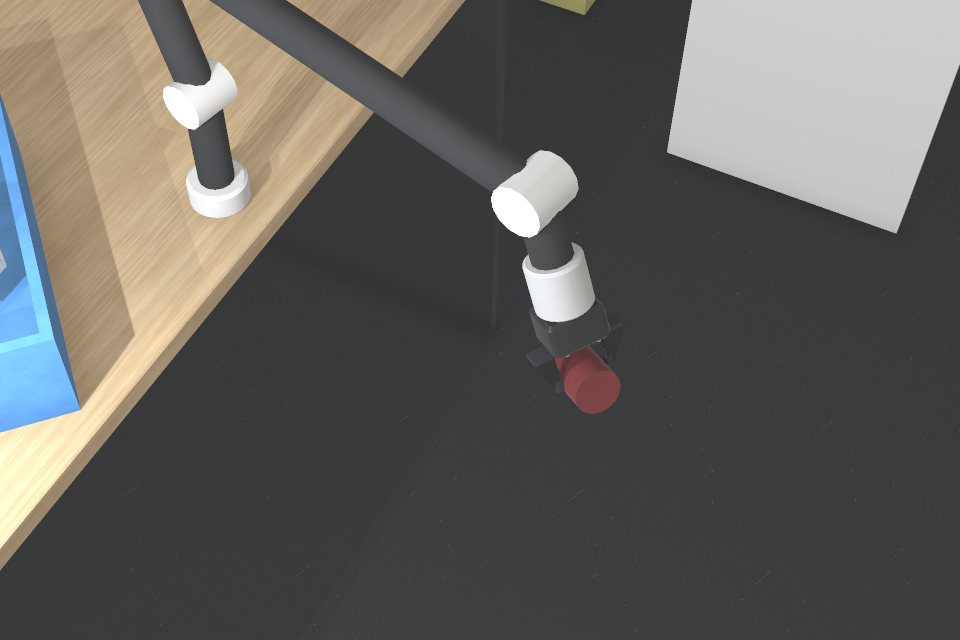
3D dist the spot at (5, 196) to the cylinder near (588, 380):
74 cm
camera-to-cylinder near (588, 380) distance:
132 cm
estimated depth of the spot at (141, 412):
246 cm
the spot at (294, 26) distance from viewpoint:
128 cm
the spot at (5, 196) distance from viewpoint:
160 cm
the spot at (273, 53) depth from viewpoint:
177 cm
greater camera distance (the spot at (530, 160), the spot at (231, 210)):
the spot at (231, 210)
